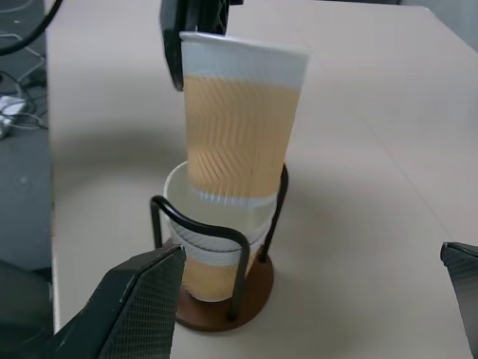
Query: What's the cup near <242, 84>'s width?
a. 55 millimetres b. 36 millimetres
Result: a
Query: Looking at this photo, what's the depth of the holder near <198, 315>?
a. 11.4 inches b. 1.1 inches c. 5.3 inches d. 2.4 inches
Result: a
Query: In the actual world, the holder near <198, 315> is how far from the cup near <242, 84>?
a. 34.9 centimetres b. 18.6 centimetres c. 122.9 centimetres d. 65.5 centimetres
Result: b
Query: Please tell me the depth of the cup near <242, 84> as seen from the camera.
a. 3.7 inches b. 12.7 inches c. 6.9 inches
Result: c
